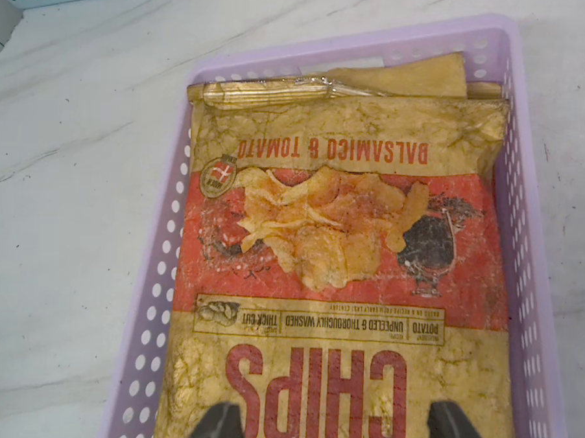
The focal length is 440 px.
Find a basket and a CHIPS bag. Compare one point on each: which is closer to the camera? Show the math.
Basket: at (486, 35), depth ≈ 30.1 cm
CHIPS bag: at (338, 302), depth ≈ 27.2 cm
Compare the depths: 27.2 < 30.1
Closer to the camera: CHIPS bag
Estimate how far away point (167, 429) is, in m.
0.262
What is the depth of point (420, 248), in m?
0.273
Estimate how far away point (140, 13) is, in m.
0.564
